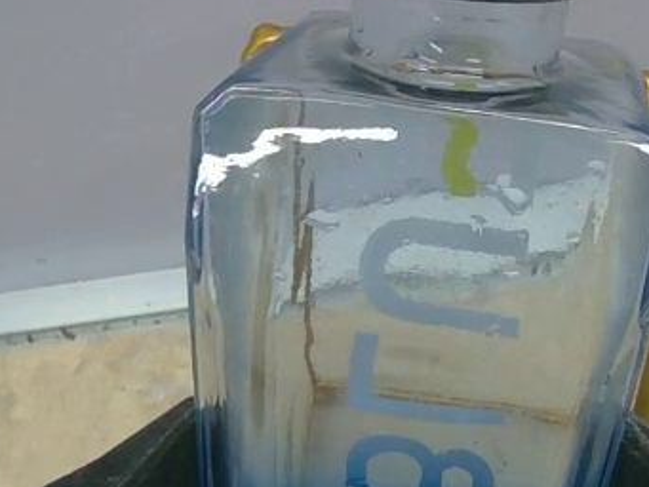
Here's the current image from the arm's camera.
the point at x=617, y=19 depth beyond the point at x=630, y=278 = 0.19 m
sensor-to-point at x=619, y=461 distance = 0.11 m
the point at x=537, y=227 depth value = 0.09 m
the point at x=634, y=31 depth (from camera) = 0.28 m
